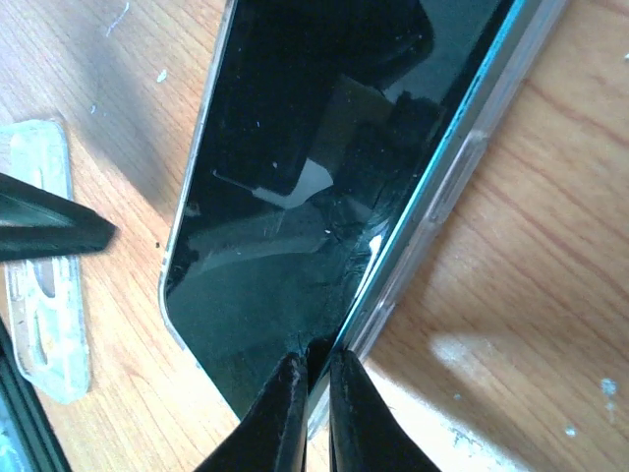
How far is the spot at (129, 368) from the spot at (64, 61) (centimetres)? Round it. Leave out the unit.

15

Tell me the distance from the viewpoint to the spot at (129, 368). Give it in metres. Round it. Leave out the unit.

0.18

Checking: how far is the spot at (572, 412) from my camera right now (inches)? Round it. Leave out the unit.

3

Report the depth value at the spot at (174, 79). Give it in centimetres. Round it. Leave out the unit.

13

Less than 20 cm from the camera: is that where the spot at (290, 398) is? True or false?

True.

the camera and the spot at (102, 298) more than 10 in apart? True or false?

False.

